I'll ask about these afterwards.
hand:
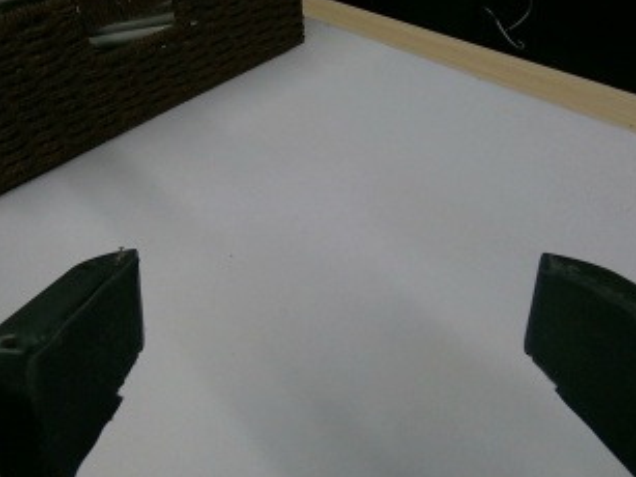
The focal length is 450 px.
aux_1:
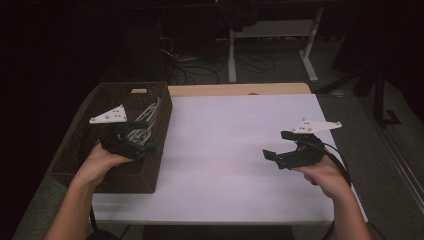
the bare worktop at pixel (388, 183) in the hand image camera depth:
34 cm
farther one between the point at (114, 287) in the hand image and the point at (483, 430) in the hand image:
the point at (483, 430) in the hand image
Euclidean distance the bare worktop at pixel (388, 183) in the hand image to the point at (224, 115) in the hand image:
17 cm
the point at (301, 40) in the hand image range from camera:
50 cm
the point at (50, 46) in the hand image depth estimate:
33 cm
